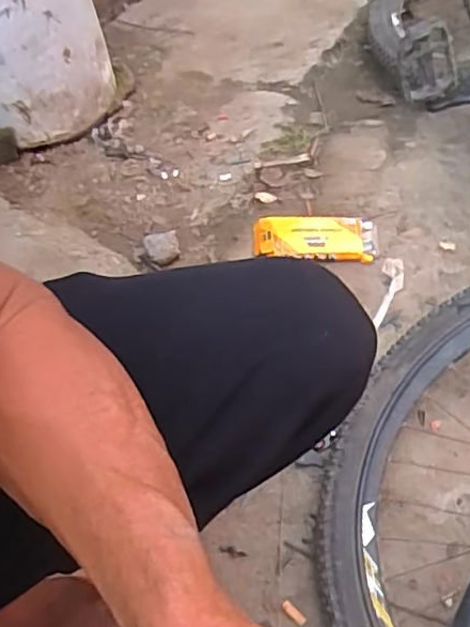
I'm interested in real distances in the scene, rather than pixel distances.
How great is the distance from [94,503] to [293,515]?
49.9cm

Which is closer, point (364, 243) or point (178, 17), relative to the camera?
point (364, 243)

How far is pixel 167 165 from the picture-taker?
1.127 m

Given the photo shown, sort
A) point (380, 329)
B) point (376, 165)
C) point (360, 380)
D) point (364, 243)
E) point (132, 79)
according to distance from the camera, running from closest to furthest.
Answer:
1. point (360, 380)
2. point (380, 329)
3. point (364, 243)
4. point (376, 165)
5. point (132, 79)

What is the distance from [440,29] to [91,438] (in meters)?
0.794

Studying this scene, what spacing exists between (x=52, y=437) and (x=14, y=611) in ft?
1.579

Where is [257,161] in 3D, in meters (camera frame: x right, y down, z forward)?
(0.041, -0.251, 1.104)

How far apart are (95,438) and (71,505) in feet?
0.105

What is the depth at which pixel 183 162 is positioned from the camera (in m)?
1.137

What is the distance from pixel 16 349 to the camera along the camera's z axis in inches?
12.65

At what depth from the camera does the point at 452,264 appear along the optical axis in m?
0.946

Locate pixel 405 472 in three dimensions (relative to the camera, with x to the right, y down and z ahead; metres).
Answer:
(0.207, 0.193, 0.738)

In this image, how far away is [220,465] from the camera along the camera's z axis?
402 mm

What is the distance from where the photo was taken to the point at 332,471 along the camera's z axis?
26.95 inches

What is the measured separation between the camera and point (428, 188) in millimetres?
1053

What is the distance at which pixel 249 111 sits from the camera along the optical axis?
121.3 cm

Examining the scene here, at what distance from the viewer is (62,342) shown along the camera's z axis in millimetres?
331

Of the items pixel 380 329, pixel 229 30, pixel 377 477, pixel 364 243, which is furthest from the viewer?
pixel 229 30

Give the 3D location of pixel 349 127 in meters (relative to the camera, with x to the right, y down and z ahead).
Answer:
(0.208, -0.325, 1.170)

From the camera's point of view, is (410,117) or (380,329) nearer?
(380,329)

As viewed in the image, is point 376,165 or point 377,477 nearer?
point 377,477

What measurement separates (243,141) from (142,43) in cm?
41.1

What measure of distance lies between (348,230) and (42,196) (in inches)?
20.26
